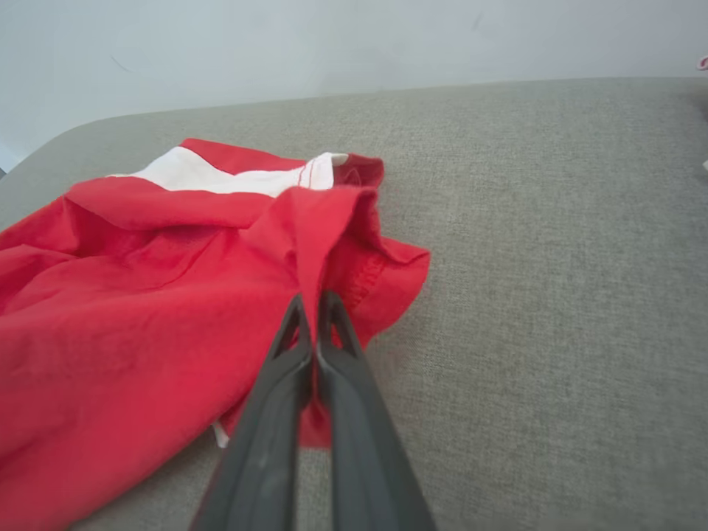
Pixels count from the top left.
How far from the camera would you say pixel (391,189) is? [millimetres] 213 mm
Depth-wise, pixel (588,351) or pixel (674,213): which comes first? pixel (588,351)
I need the actual distance from pixel (375,349) to pixel (588,351), not the on-screen one. [millimetres] 81 mm
If you measured straight from pixel (639,443) to pixel (633,318) with a ruler, what would you get? [millimetres] 47 mm
